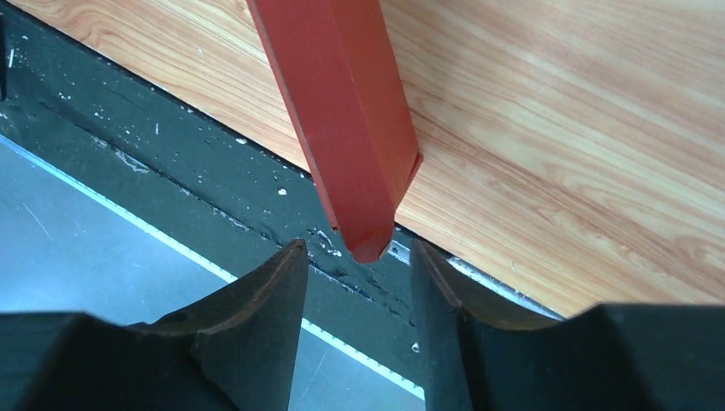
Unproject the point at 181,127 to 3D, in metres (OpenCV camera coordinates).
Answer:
(-0.125, -0.054, 0.258)

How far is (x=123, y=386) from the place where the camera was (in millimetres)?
41

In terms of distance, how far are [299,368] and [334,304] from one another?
3.69 inches

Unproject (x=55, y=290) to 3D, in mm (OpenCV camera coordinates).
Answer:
(-338, 97, 404)

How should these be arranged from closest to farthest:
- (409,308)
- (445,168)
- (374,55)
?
(374,55) < (445,168) < (409,308)

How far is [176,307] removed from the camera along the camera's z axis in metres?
0.347

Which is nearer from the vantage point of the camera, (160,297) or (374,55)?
(374,55)

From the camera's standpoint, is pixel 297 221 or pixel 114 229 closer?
pixel 297 221

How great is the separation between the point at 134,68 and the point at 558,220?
289 millimetres

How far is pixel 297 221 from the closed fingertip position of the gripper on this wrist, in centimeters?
11.7

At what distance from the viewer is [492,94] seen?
0.609 feet

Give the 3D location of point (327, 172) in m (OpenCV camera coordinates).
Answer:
(-0.012, -0.011, 0.134)

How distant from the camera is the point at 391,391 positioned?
304 mm

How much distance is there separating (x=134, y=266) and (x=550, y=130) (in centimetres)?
35.7

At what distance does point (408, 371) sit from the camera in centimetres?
28.4

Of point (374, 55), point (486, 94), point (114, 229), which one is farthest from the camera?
point (114, 229)

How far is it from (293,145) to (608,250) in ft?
0.636

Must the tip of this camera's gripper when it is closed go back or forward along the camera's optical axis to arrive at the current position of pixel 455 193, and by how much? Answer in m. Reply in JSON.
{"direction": "forward", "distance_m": 0.066}

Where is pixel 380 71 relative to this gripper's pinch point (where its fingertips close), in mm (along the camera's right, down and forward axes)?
(16, -75, 10)

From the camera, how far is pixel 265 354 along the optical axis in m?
0.085

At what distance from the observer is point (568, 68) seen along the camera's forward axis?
0.170 m

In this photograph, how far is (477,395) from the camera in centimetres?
6.5

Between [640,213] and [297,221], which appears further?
[297,221]

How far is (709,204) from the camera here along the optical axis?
17.5 centimetres

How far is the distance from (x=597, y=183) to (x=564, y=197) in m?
0.016

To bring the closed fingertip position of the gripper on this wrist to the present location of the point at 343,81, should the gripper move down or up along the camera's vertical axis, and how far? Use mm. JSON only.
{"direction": "up", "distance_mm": 59}
